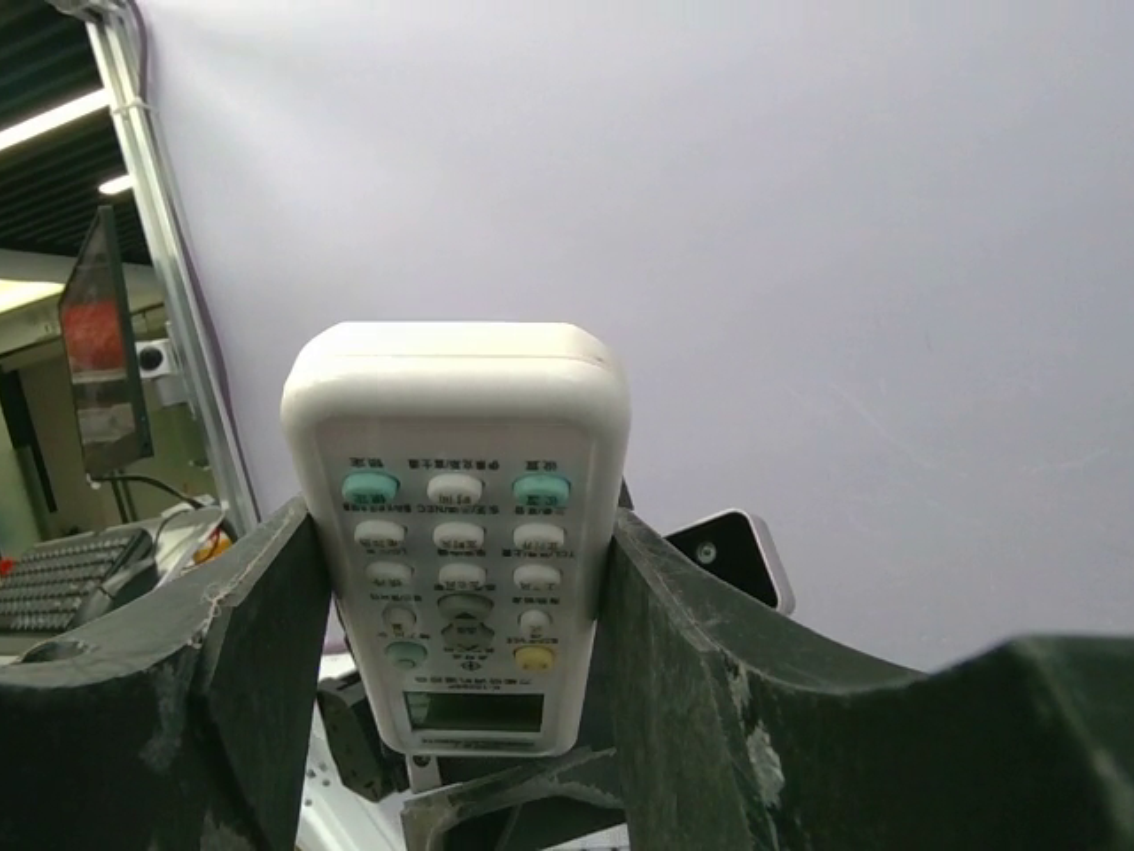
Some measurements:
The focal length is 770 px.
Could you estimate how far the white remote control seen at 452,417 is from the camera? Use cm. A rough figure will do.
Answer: roughly 11 centimeters
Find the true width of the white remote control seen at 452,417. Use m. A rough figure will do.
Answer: roughly 0.05 meters
